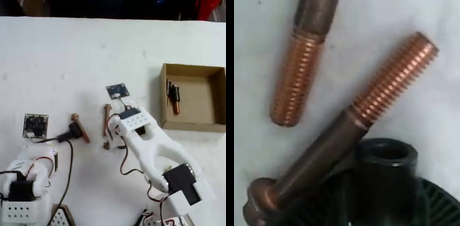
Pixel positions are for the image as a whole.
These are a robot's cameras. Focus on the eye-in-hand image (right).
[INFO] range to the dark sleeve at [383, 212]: 0.119 m
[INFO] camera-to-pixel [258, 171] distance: 0.142 m
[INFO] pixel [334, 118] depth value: 0.129 m
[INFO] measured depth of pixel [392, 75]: 0.116 m
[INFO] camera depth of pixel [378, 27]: 0.117 m
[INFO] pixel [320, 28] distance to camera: 0.114 m
